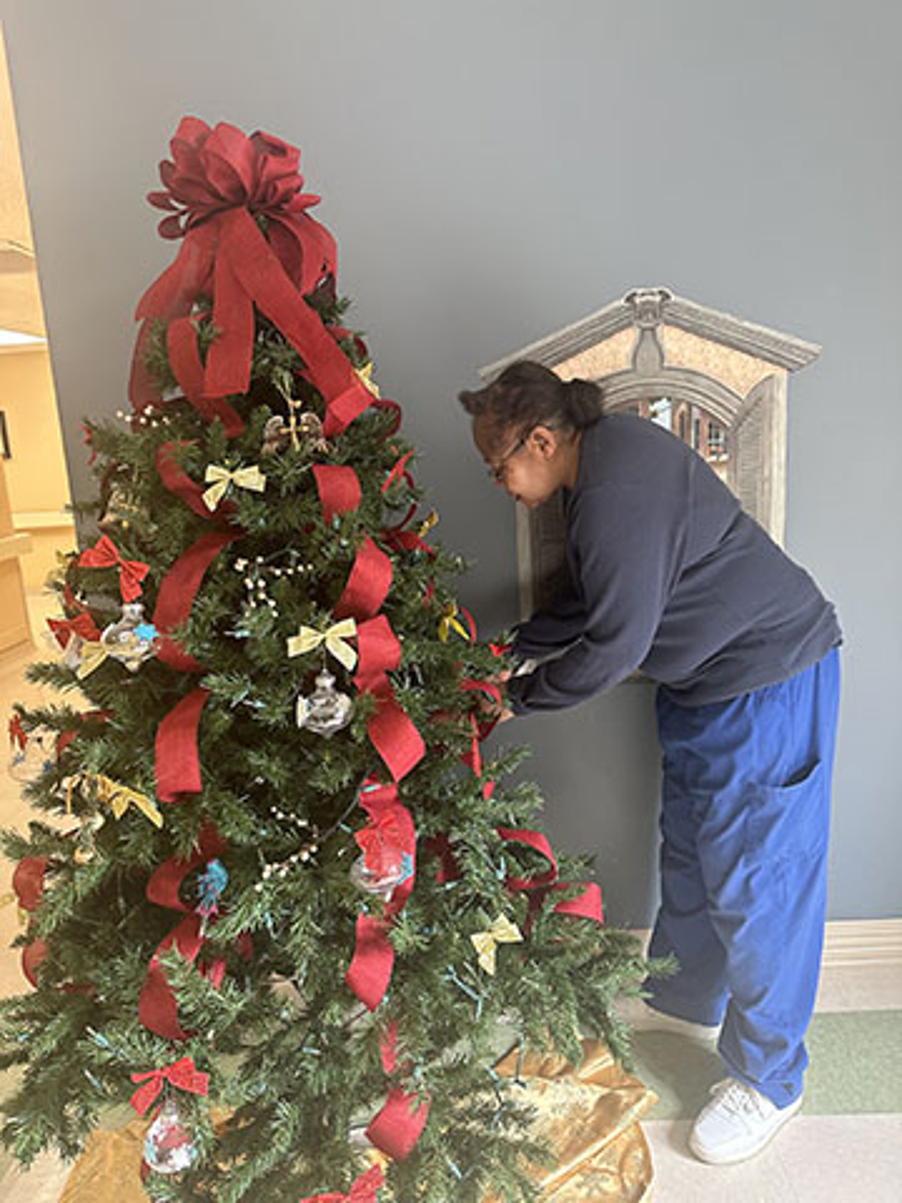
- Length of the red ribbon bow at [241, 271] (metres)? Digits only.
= 0.42
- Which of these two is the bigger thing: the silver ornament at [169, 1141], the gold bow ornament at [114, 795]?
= gold bow ornament
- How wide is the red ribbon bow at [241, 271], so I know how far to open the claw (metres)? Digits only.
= 0.26
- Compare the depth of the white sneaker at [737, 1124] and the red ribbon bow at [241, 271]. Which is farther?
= white sneaker
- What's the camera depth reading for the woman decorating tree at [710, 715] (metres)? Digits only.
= 1.89
